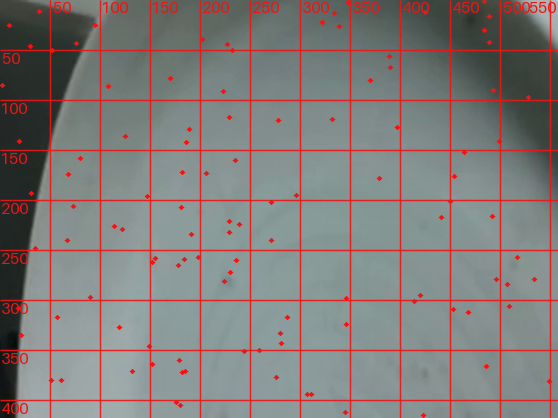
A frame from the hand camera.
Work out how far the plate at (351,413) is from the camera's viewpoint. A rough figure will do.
approx. 8 inches

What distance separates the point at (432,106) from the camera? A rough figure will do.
approx. 7 inches

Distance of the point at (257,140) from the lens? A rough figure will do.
approx. 8 inches

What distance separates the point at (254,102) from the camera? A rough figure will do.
approx. 8 inches

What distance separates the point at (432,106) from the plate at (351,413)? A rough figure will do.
approx. 2 inches

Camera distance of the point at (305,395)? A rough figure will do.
approx. 8 inches

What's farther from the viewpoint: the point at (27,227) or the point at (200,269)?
the point at (27,227)

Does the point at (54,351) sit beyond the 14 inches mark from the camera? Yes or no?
no

